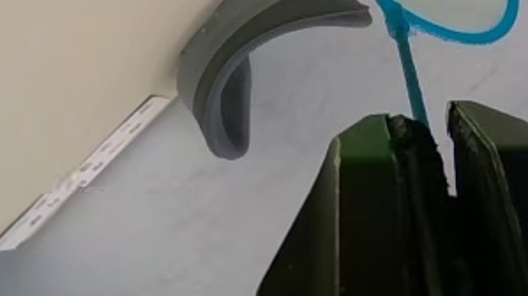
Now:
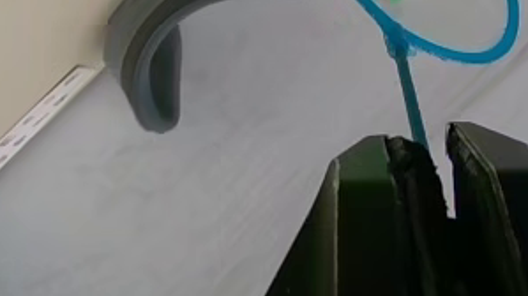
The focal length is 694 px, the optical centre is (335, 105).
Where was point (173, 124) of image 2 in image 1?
[243, 150]
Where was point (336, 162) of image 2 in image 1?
on the gripper
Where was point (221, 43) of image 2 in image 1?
[288, 70]
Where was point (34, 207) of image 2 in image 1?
[105, 229]
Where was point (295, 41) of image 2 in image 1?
[361, 69]
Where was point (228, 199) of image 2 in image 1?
hidden
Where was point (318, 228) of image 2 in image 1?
on the gripper
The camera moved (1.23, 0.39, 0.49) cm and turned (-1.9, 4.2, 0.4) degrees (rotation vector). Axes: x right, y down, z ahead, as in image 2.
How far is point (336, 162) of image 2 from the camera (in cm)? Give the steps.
In image 1: it moves with the camera, so can't triangulate
Depth by eye ≈ 8.2 cm
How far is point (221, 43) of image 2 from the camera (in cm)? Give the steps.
In image 1: (288, 70)
Lens distortion: small
Corrected for the turn = (288, 70) rotated by (1.9, -4.2, -0.4) degrees = (236, 47)
Shift in x = 236 − 221 = 15 px
Pixels from centre = 236 − 335 = -99 px
Depth = (focal length × move right − pixels from centre × move ahead) / shift = (694 × 1.23 − (-99) × 0.49) / 15 = (853.62 − (-48.51)) / 15 = 902.13 / 15 = 60.1 cm
